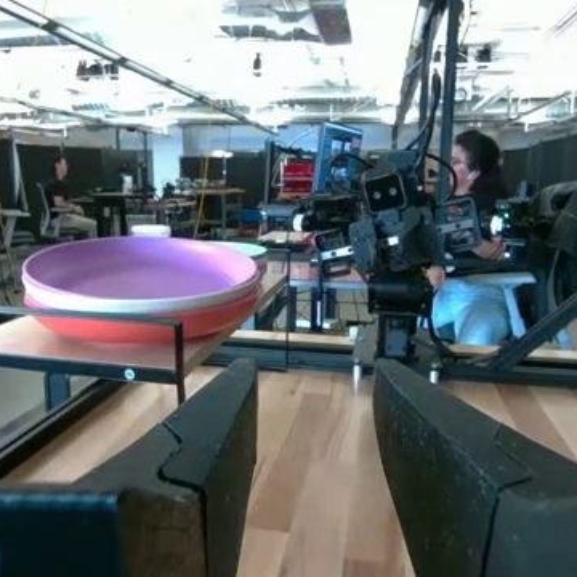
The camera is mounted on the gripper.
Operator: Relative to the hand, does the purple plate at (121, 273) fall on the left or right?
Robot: left
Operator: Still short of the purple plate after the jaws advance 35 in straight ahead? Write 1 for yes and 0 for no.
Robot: 0
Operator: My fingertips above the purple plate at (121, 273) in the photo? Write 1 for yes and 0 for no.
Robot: 0
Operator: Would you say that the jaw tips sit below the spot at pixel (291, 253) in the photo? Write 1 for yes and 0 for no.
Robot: 1
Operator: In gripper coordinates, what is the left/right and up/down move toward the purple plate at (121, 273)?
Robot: left 6.1 in / down 3.6 in
